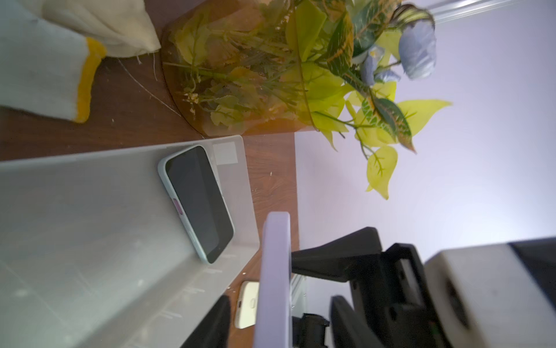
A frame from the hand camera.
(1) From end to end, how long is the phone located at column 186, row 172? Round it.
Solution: 16cm
